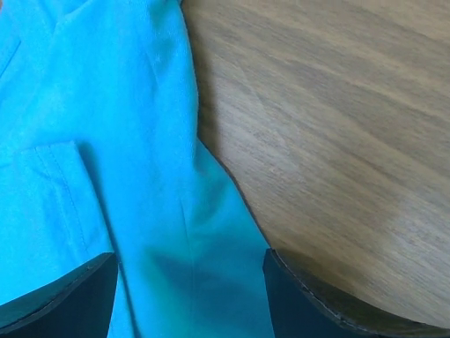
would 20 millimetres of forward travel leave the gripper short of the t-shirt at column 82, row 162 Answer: yes
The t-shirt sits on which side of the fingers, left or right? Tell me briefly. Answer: From what I can see, left.
